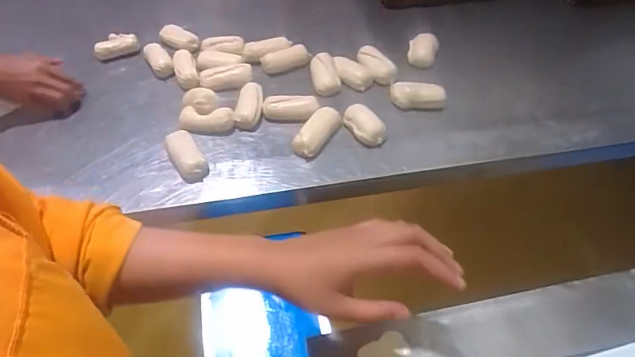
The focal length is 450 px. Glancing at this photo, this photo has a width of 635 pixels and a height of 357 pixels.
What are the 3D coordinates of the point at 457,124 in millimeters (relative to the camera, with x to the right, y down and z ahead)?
(217, -85, 726)

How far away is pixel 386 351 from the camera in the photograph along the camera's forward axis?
433 millimetres

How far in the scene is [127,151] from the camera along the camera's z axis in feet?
2.53

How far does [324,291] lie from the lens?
14.96 inches

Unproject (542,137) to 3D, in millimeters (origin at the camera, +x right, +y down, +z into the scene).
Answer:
(336, -63, 708)

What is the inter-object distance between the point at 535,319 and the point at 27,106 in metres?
0.83

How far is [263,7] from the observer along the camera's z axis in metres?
1.31

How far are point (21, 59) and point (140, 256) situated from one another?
576mm

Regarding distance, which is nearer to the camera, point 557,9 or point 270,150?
point 270,150

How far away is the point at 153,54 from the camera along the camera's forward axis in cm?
84.4

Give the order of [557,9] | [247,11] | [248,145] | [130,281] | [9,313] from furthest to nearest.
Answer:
[247,11], [557,9], [248,145], [130,281], [9,313]

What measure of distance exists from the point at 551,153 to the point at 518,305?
34.3cm

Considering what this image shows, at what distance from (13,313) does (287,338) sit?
44.3 cm

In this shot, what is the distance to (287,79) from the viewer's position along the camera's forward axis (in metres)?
0.84

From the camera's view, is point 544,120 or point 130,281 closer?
point 130,281

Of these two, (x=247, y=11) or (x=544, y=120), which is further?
(x=247, y=11)

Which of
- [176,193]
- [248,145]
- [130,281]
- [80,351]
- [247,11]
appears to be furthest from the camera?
[247,11]

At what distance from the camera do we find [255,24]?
1353 mm

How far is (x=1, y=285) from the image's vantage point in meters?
0.20

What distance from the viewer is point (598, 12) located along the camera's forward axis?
83.5 cm

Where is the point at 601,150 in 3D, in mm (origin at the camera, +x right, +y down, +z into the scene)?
(423, -44, 716)

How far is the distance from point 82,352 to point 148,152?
57.3 centimetres

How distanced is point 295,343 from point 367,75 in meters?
0.42
